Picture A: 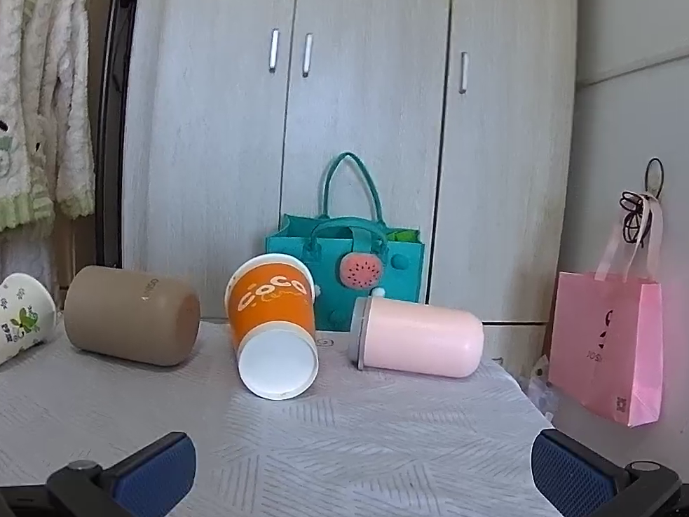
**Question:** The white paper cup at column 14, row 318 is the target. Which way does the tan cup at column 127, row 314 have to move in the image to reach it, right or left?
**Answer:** left

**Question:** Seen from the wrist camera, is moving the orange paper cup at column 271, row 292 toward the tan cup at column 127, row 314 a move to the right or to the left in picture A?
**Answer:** left

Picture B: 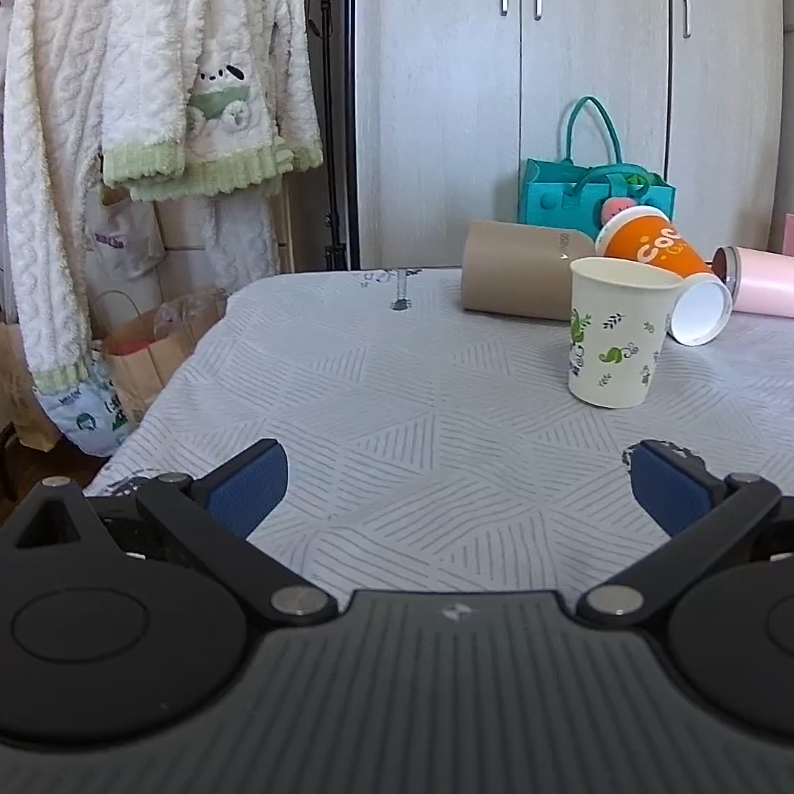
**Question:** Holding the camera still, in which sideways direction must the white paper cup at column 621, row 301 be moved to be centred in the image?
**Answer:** left

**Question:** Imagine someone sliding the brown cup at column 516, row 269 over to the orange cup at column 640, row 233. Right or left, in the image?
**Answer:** right

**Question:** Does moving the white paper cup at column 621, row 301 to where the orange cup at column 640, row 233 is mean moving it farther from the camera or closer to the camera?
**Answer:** farther

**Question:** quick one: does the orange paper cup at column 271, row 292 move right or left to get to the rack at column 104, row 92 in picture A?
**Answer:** left

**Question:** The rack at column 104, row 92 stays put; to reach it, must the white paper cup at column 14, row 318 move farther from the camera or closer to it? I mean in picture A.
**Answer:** farther

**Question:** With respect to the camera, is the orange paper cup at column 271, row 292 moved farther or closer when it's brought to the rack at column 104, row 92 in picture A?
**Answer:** farther

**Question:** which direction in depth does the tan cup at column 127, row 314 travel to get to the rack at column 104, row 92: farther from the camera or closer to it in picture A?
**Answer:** farther

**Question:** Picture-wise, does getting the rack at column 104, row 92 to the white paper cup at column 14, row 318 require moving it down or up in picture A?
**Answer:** down

